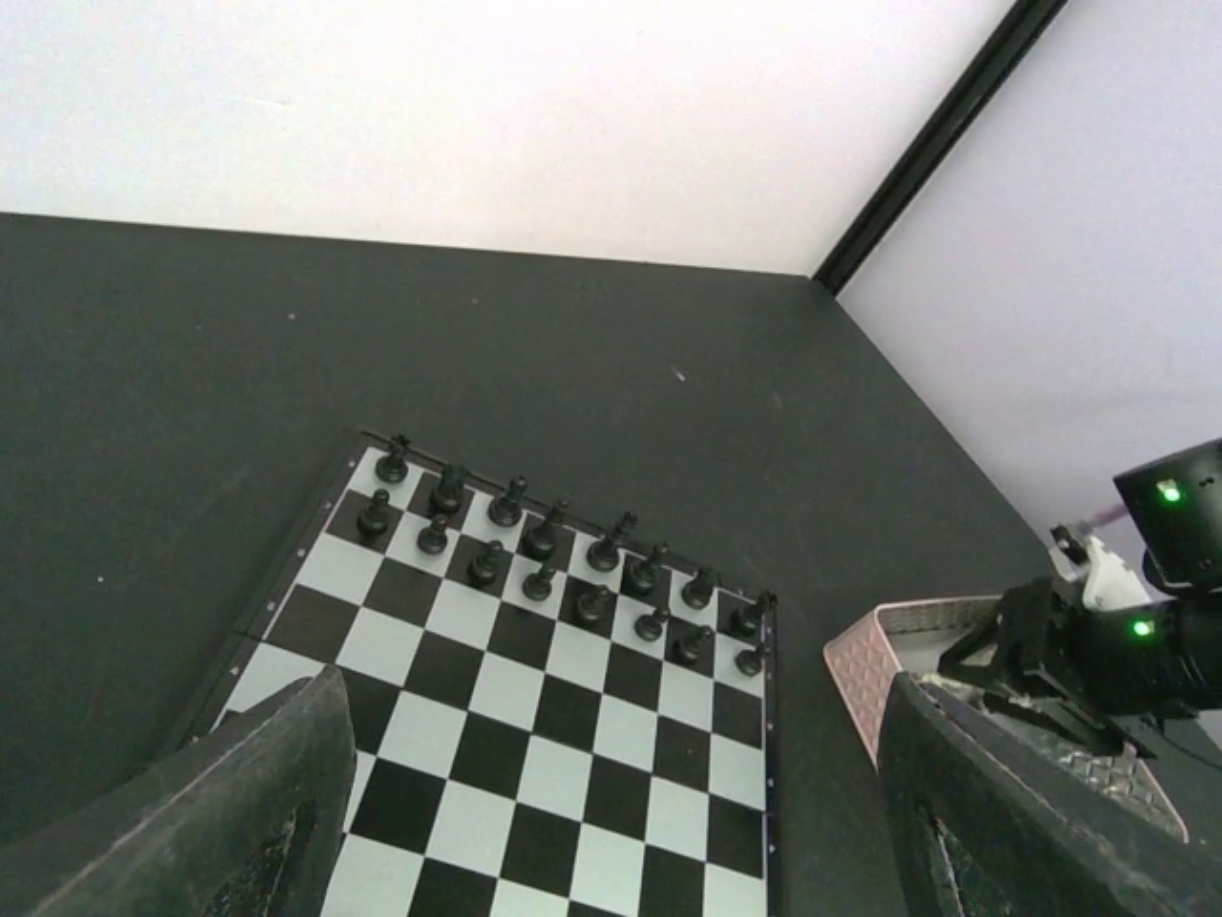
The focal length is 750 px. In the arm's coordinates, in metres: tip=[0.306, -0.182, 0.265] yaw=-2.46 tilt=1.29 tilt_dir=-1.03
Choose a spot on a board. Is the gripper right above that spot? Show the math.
Board: at (548, 768)
Going straight down, the gripper lands: below the image
Offset right in the image ≈ 0.072 m
Offset up in the image ≈ 0.104 m
Image right, in the arm's axes = (cos(yaw), sin(yaw)) = (cos(-2.46), sin(-2.46)) = (-0.777, -0.630)
Image up, in the arm's axes = (-sin(yaw), cos(yaw)) = (0.630, -0.777)
Move = offset right × image right + offset up × image up = 0.072 × (-0.777, -0.630) + 0.104 × (0.630, -0.777) = (0.010, -0.126) m
New position = tip + move = (0.306, -0.182) + (0.010, -0.126) = (0.316, -0.308) m
Distance to move = √(0.010² + (-0.126)²) = 0.126 m
Lined up (within 0.02 m)? 0.126 ≥ 0.02, so no
